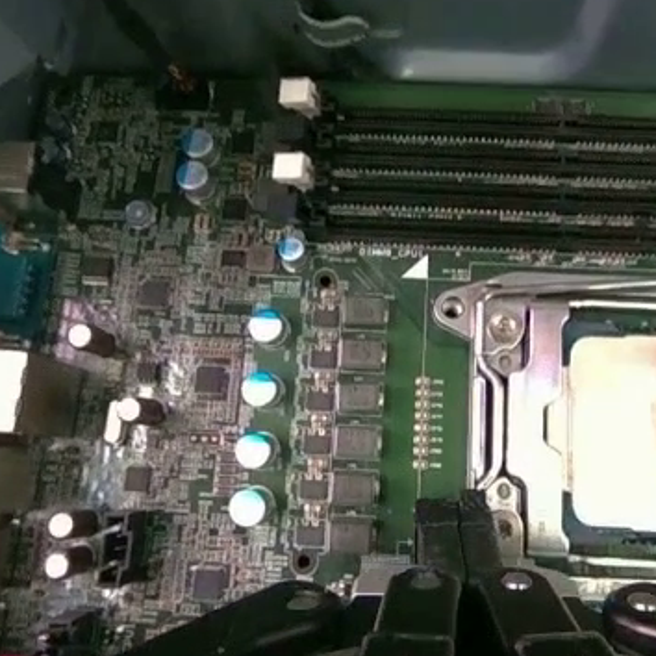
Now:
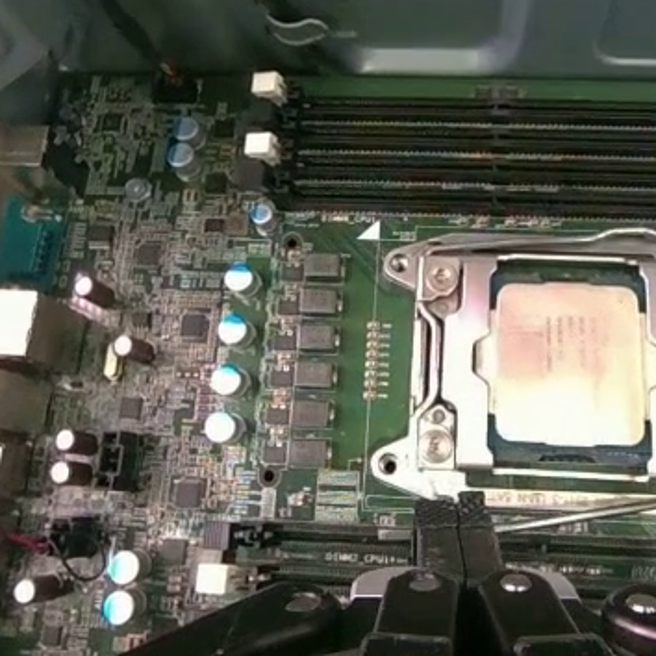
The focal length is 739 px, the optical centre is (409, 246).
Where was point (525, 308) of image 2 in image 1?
[603, 365]
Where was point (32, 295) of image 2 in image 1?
[21, 357]
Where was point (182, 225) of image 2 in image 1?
[194, 257]
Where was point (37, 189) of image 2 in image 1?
[20, 213]
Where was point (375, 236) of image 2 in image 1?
[422, 274]
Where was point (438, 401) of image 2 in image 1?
[502, 474]
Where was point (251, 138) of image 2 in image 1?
[280, 159]
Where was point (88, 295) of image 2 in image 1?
[85, 347]
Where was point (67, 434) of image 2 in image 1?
[64, 518]
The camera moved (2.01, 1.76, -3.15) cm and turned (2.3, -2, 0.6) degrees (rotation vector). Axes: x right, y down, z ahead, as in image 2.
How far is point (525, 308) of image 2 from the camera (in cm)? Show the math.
In image 1: (603, 365)
Lens distortion: small
Corrected for the turn = (603, 365) rotated by (-2.3, 2, -0.6) degrees = (634, 395)
Disparity in x = 634 - 525 = 109 px
Pixels from centre = 634 - 409 = 225 px
Depth = (focal length * move right - pixels from centre * move ahead) / disparity = (739 * 2.01 - 225 * (-3.15)) / 109 = (1485.39 - (-708.75)) / 109 = 2194.14 / 109 = 20.1 cm
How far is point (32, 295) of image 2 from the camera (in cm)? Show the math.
In image 1: (21, 357)
Lens distortion: small
Corrected for the turn = (21, 357) rotated by (-2.3, 2, -0.6) degrees = (52, 389)
Disparity in y = 389 - 295 = 94 px
Pixels from centre = 389 - 246 = 143 px
Depth = (focal length * move down - pixels from centre * move ahead) / disparity = (739 * 1.76 - 143 * (-3.15)) / 94 = (1300.64 - (-450.45)) / 94 = 1751.09 / 94 = 18.6 cm
